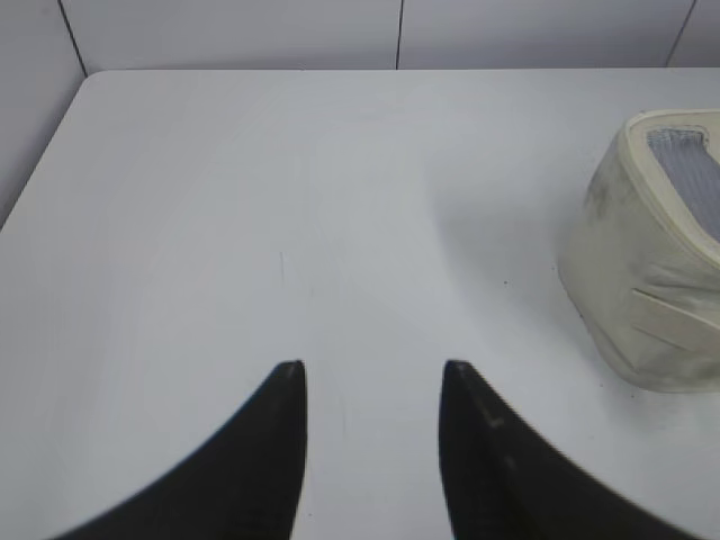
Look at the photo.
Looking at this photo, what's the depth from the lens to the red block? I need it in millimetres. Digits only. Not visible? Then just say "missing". missing
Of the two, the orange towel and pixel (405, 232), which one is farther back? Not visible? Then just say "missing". missing
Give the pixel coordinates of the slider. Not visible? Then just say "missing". missing
